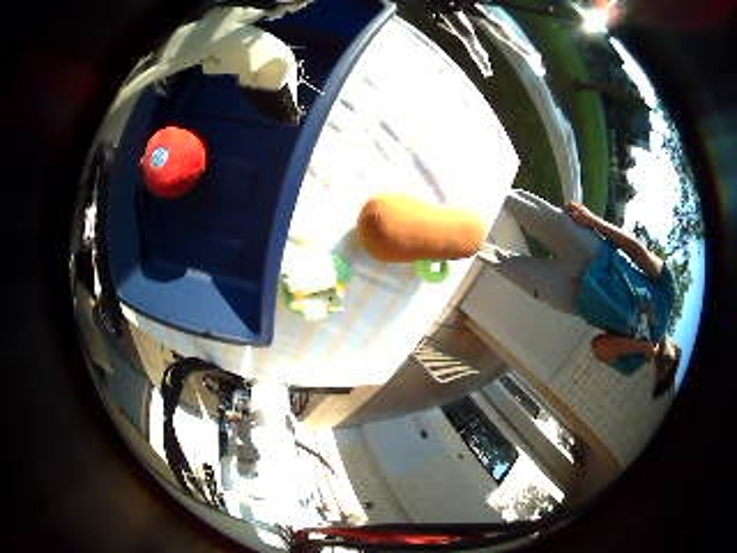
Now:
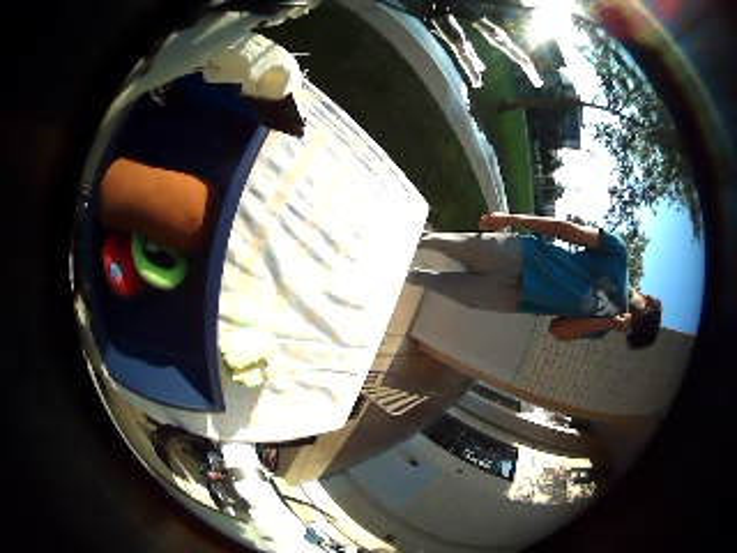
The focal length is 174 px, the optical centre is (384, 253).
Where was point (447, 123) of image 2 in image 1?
[525, 88]
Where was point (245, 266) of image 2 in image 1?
[326, 182]
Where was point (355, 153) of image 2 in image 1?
[451, 85]
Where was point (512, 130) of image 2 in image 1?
[589, 111]
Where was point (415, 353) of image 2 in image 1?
[460, 327]
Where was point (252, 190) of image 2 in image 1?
[342, 101]
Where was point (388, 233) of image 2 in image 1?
[478, 178]
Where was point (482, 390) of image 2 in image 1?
[509, 384]
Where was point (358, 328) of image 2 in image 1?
hidden
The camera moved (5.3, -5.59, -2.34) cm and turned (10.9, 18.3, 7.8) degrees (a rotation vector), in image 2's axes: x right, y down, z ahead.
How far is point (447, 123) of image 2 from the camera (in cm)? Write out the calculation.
Same point in image 1: (525, 88)
Lens distortion: too large to triangulate
Estimated depth ≈ 176.9 cm
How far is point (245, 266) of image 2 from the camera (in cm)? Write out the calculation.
Same point in image 1: (326, 182)
Lens distortion: too large to triangulate
Estimated depth ≈ 20.1 cm
